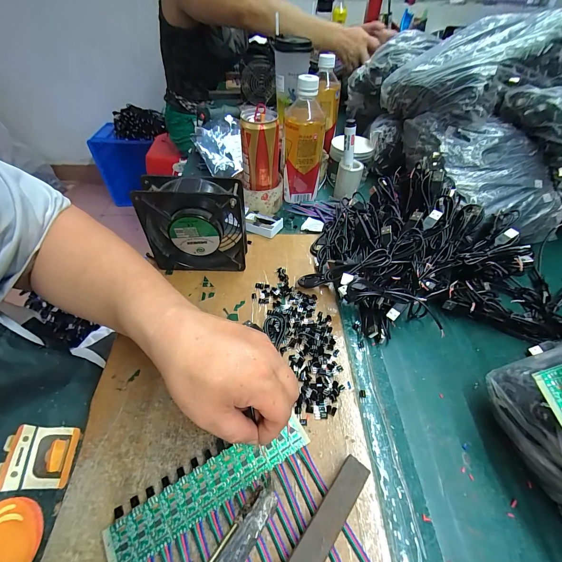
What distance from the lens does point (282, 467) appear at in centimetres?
23.9

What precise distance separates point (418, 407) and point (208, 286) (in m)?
0.278

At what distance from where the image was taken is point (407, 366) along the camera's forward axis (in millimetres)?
310

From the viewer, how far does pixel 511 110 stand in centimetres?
41.8

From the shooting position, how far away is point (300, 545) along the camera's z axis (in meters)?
0.197

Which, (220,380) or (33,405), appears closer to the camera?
(220,380)

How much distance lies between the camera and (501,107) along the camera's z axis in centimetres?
43.3

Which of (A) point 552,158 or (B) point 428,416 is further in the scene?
(A) point 552,158

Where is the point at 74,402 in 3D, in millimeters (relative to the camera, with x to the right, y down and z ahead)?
(-186, 110, 253)

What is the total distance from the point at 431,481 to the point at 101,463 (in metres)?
0.281

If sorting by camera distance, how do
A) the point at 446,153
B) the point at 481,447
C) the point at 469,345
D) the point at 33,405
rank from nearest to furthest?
1. the point at 33,405
2. the point at 481,447
3. the point at 469,345
4. the point at 446,153

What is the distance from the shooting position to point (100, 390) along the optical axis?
0.921ft

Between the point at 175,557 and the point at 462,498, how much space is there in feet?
0.748

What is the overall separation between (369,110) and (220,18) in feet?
1.741

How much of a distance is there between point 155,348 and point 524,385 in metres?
0.307

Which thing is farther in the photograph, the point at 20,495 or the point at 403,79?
the point at 403,79

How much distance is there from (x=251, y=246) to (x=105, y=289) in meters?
0.229

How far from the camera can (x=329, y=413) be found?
27.0cm

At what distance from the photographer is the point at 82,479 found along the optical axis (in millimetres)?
232

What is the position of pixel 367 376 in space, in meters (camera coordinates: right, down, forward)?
(0.092, 0.102, 0.300)

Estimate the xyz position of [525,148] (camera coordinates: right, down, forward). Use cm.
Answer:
(35.7, -19.3, 41.1)

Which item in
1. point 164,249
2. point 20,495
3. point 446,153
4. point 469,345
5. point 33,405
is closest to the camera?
point 20,495

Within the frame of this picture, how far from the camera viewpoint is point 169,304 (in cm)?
23.1
